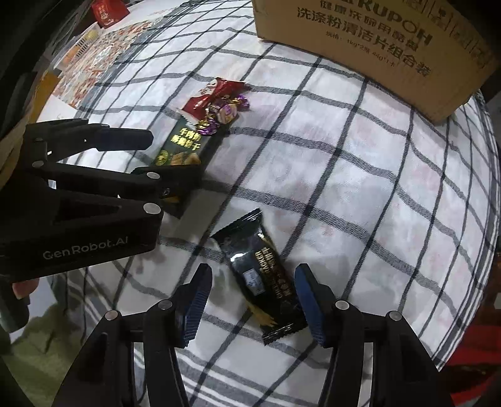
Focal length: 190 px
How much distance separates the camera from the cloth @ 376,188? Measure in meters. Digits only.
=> 0.132
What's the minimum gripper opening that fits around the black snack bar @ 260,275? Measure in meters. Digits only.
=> 0.035
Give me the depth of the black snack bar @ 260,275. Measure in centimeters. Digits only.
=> 12.9
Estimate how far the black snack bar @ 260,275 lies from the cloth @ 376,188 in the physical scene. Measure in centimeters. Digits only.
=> 11.4
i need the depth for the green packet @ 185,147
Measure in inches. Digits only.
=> 5.7
